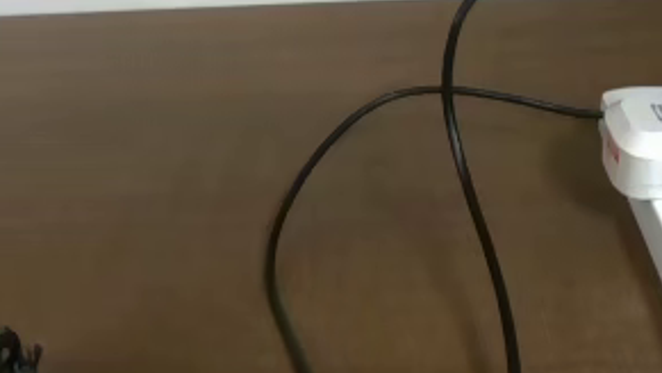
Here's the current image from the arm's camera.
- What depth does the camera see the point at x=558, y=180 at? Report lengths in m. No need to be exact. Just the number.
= 0.40
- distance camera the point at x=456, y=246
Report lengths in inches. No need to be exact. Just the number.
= 14
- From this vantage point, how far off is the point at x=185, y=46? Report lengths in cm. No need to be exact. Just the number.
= 57
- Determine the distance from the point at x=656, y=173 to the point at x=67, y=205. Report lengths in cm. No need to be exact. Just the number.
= 31
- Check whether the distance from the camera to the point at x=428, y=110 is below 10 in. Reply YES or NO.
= NO
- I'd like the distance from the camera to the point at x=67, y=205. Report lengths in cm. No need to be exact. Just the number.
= 42
